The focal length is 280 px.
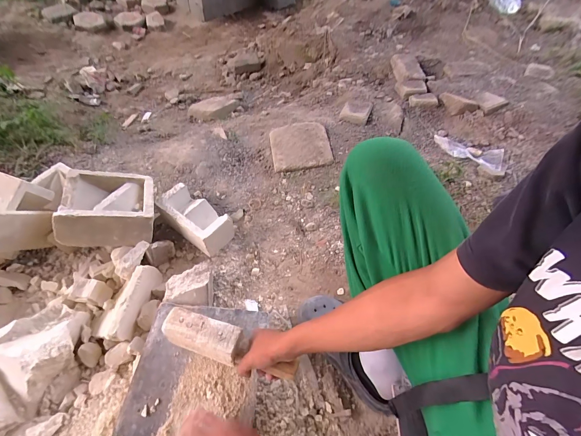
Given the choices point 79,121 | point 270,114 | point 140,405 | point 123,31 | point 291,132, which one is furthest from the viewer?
point 123,31

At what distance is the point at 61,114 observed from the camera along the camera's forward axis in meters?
1.35

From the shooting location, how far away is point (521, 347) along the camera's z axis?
0.24 metres

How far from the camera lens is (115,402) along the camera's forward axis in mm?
550

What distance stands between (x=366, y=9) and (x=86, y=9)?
177.3 cm

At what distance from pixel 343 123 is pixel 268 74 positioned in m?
0.85

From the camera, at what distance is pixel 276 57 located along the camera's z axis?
1641 mm

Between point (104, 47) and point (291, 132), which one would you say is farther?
point (104, 47)

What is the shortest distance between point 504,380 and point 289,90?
1536 millimetres

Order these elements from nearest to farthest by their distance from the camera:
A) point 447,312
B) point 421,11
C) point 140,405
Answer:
point 447,312, point 140,405, point 421,11

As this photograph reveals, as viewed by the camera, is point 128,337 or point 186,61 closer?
point 128,337

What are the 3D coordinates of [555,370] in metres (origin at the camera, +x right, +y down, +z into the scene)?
(0.203, 0.117, 0.213)

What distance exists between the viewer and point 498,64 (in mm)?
1320

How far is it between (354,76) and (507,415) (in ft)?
4.59

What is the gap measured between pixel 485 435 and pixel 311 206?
2.125ft

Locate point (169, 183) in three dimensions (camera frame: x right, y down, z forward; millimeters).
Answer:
(-387, -110, 891)

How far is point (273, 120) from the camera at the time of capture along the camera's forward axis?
3.629ft

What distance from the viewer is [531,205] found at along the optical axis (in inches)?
9.57

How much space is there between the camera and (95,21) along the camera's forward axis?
1761 millimetres

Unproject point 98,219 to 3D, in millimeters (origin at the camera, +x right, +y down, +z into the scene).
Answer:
(-440, 4, 639)

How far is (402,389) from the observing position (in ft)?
1.60

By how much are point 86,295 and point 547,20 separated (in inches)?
95.37

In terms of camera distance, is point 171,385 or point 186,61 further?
point 186,61
